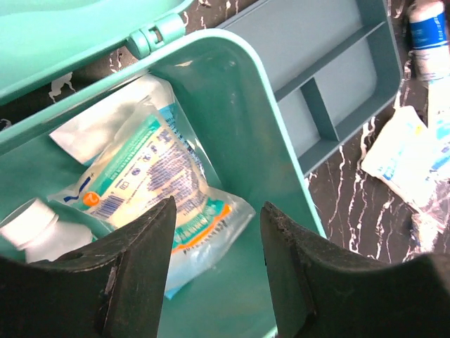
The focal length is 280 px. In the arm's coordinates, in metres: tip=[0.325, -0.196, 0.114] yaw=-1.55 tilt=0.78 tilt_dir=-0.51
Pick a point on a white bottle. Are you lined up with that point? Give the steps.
White bottle: at (31, 228)
Going straight down, the gripper lands at: (189, 186)
Gap right in the picture ≈ -0.096 m
Gap up in the picture ≈ -0.021 m
Picture right, in the arm's axes = (cos(yaw), sin(yaw)) = (cos(-1.55), sin(-1.55)) = (0.021, -1.000)
Picture up, in the arm's axes = (-sin(yaw), cos(yaw)) = (1.000, 0.021)
Move = gap right * picture right + gap up * picture up = -0.096 * (0.021, -1.000) + (-0.021) * (1.000, 0.021) = (-0.023, 0.096) m
Goal = tip + move = (0.325, -0.196) + (-0.023, 0.096) = (0.302, -0.100) m
Length of the move = sqrt((-0.023)^2 + 0.096^2) = 0.099 m
Lined up (within 0.02 m)? 0.099 >= 0.02, so no
